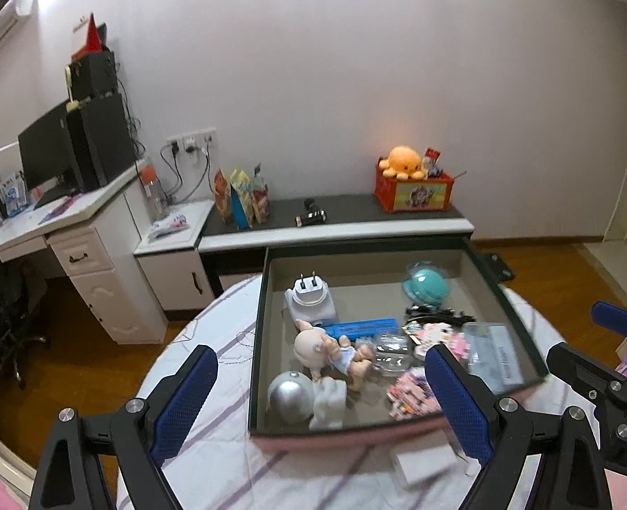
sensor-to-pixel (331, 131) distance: 116 centimeters.
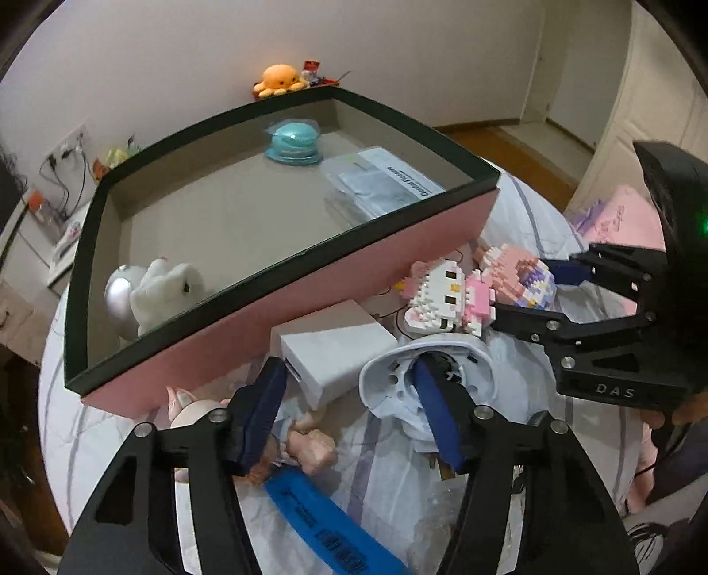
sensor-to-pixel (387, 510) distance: 10 centimeters.
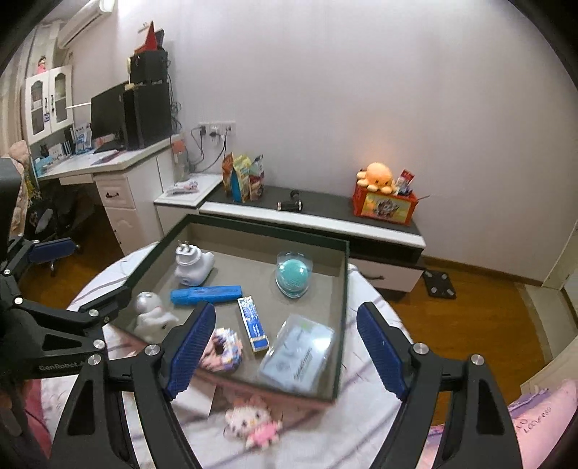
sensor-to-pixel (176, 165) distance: 119 centimeters.
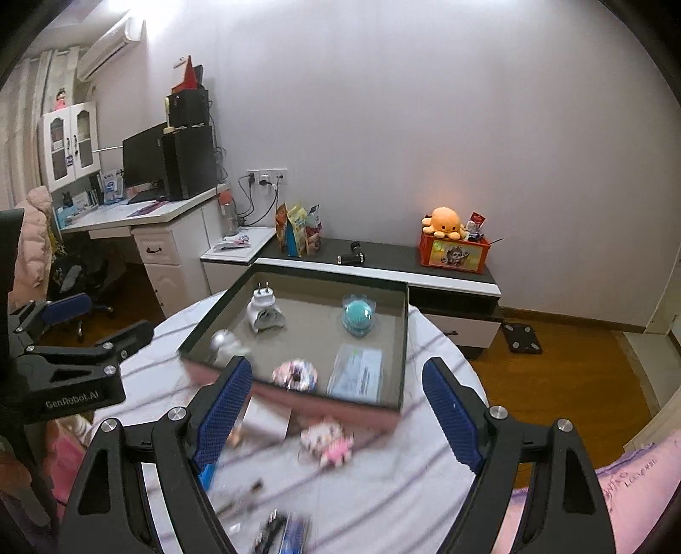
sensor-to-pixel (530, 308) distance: 142 centimeters.
